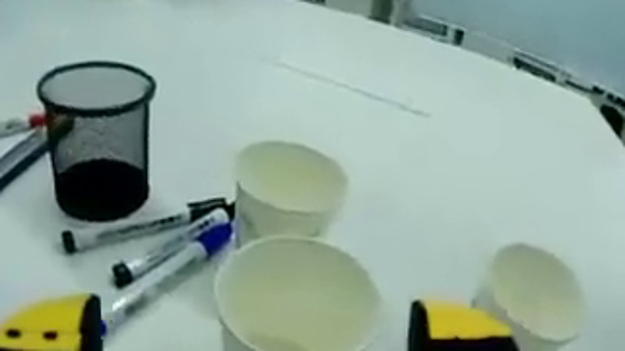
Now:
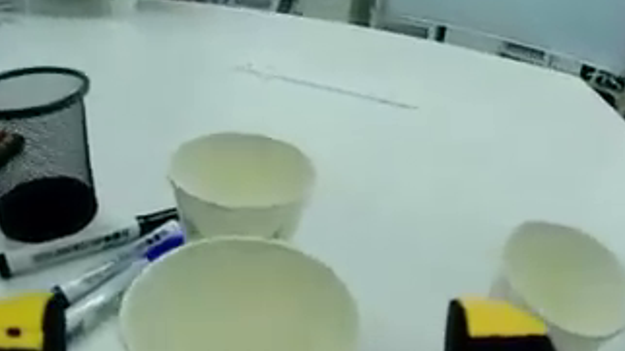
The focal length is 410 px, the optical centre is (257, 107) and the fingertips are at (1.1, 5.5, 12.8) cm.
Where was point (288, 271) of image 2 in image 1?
[328, 265]
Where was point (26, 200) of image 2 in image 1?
[82, 179]
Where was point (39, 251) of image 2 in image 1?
[103, 230]
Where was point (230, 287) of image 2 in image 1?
[283, 274]
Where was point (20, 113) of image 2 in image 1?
[94, 112]
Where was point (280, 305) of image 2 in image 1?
[318, 289]
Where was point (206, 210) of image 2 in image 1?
[262, 210]
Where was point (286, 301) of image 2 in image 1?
[323, 287]
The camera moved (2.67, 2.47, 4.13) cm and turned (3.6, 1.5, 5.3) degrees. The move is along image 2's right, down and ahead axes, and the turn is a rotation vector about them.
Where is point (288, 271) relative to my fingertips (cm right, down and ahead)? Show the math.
Same point in image 1: (328, 265)
Lens distortion: too large to triangulate
Depth by eye ≈ 14.2 cm
Right of the camera ≈ 1.1 cm
Down from the camera ≈ 6.1 cm
Offset = (right, down, depth) - fingertips = (1.1, 6.1, 14.2) - (1.1, 5.5, 12.8) = (0.0, 0.6, 1.4) cm
Would the fingertips close on that exact spot? maybe
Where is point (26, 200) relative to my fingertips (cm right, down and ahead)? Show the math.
Same point in image 1: (82, 179)
Lens distortion: too large to triangulate
Depth by eye ≈ 22.5 cm
Right of the camera ≈ -14.7 cm
Down from the camera ≈ 5.9 cm
Offset = (right, down, depth) - fingertips = (-14.7, 5.9, 22.5) - (1.1, 5.5, 12.8) = (-15.8, 0.4, 9.7) cm
Would the fingertips close on that exact spot? no
